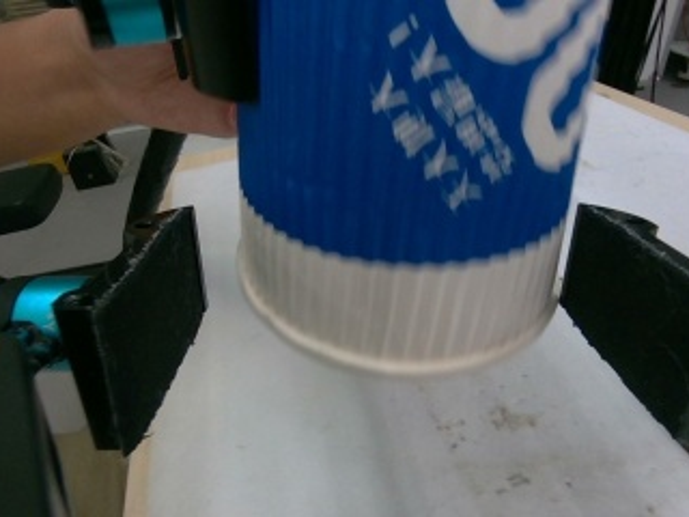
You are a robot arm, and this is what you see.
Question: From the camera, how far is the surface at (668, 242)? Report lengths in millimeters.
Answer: About 324 mm

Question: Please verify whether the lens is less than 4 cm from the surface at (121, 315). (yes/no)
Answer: No

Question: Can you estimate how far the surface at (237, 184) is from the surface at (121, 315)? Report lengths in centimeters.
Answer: About 41 cm

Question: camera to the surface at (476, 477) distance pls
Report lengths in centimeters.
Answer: About 21 cm

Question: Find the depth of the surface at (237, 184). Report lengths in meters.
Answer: About 0.47 m

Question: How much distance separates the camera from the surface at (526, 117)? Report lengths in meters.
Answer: About 0.07 m

